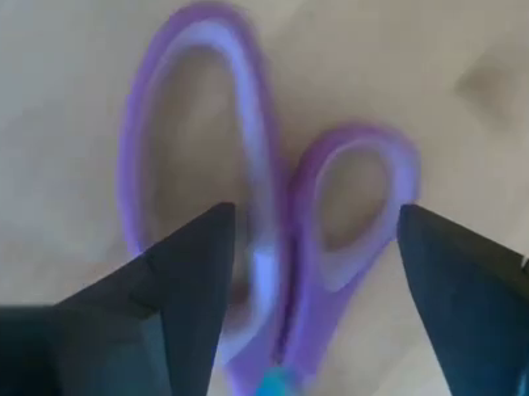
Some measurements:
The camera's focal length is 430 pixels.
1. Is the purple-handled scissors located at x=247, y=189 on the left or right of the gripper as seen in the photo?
left
